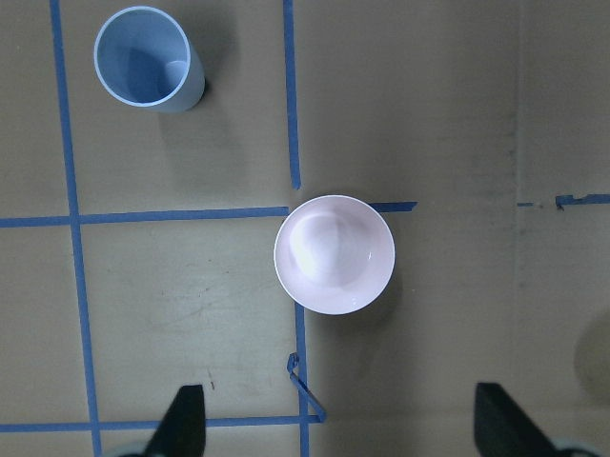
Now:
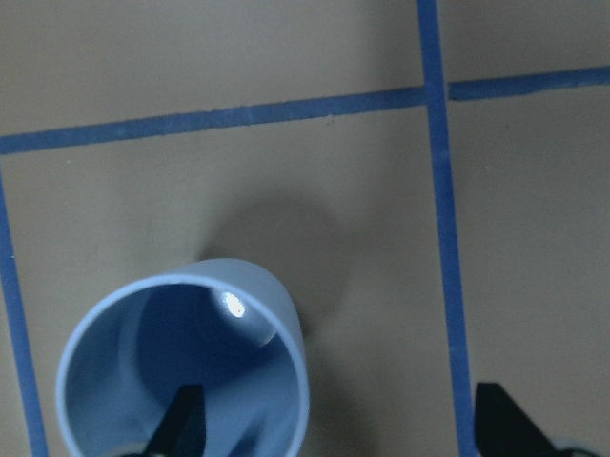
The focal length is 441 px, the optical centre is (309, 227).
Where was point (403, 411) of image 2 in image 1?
[261, 144]
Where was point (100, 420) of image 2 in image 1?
[109, 77]
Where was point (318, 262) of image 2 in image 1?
[222, 60]
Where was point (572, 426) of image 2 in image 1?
[348, 158]
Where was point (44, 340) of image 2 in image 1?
[76, 93]
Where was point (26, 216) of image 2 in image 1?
[71, 25]
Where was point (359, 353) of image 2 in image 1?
[240, 111]
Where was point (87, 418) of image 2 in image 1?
[104, 71]
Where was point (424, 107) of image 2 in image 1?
out of view
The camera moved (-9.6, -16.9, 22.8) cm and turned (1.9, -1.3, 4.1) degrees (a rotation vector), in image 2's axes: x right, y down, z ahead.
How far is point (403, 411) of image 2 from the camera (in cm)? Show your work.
In image 1: (261, 144)
Lens distortion: small
Without the rotation = (261, 144) rotated by (-1.9, 1.3, -4.1) degrees = (266, 162)
Shift in y = 162 − 411 = -249 px
Pixels from centre = 162 − 227 = -65 px
Depth = (focal length × move down − pixels from centre × move ahead) ÷ shift = (441 × (-16.9) − (-65) × 22.8) ÷ (-249) = (-7452.9 − (-1482)) ÷ (-249) = -5970.9 ÷ (-249) = 24.0 cm
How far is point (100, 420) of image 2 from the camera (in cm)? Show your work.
In image 1: (109, 77)
Lens distortion: small
Without the rotation = (109, 77) rotated by (-1.9, 1.3, -4.1) degrees = (113, 109)
Shift in y = 109 − 420 = -311 px
Pixels from centre = 109 − 227 = -118 px
Depth = (focal length × move down − pixels from centre × move ahead) ÷ shift = (441 × (-16.9) − (-118) × 22.8) ÷ (-311) = (-7452.9 − (-2690.4)) ÷ (-311) = -4762.5 ÷ (-311) = 15.3 cm
